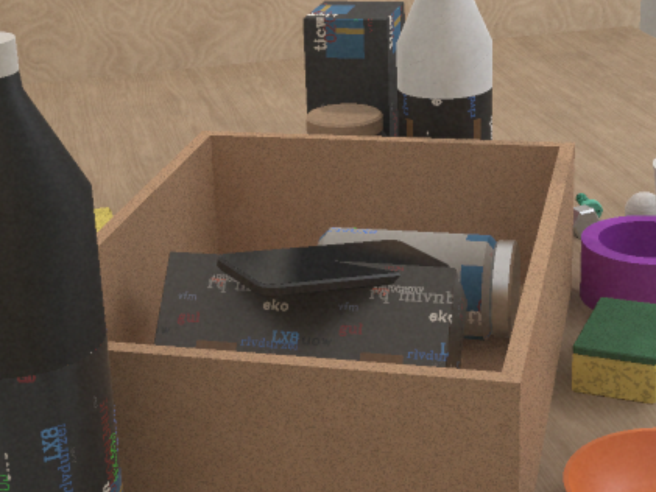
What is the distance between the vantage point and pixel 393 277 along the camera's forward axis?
91.7 cm

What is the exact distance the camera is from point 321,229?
1147mm

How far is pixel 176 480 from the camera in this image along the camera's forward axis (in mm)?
794

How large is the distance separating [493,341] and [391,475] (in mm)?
291

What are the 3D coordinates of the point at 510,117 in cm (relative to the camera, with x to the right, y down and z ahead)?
(20.1, -14.2, 155.8)

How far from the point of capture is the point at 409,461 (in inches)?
29.70

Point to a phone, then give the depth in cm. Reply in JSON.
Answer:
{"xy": [321, 267], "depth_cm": 91.6}

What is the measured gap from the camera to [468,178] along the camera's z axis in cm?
110.1

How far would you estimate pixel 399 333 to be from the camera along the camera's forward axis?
2.971ft

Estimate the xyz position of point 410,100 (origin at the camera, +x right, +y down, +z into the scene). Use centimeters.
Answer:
(6.5, -11.6, 111.5)

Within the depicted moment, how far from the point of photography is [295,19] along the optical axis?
71.90 inches

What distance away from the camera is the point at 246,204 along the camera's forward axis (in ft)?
3.785
